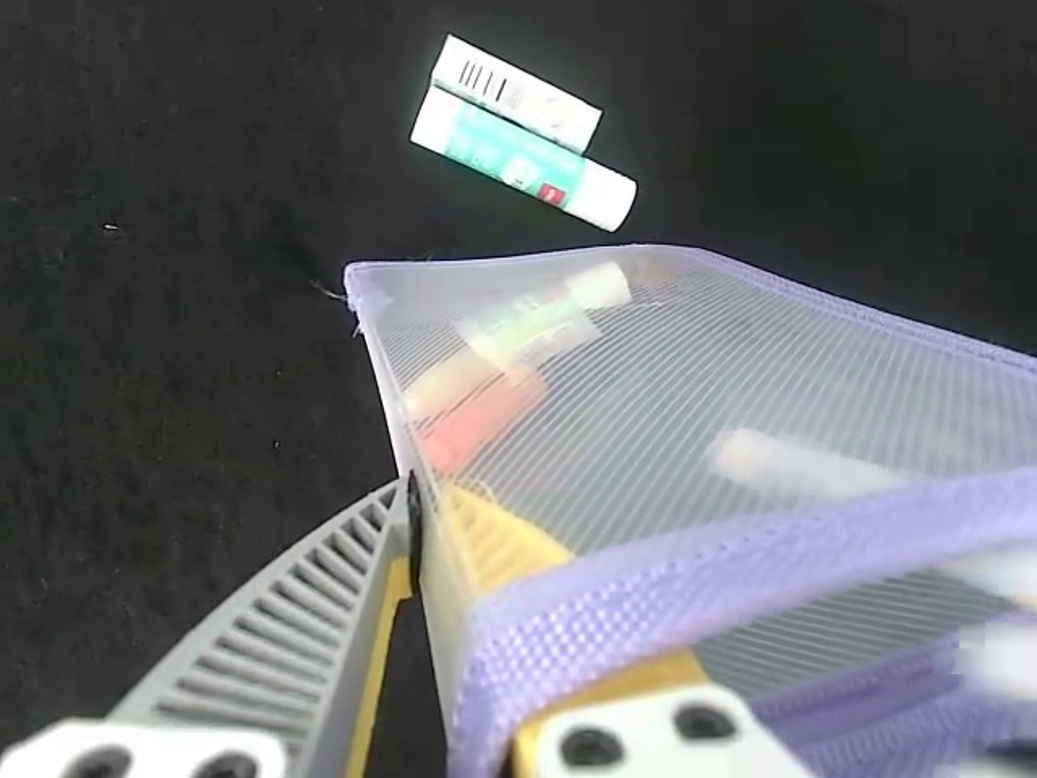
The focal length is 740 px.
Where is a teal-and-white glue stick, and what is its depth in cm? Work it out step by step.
Pixel: (459, 130)
Endpoints: (420, 113), (629, 208)
Size in pixels = sqrt((629 - 420)^2 + (208 - 113)^2) = 230 px
Real size: about 8.9 cm
Distance from the camera = focal length * real size / size in pixels = 740 * 8.9 / 230 = 28.6 cm
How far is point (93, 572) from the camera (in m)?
0.267
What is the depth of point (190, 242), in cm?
26.0
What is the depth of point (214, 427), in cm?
26.8
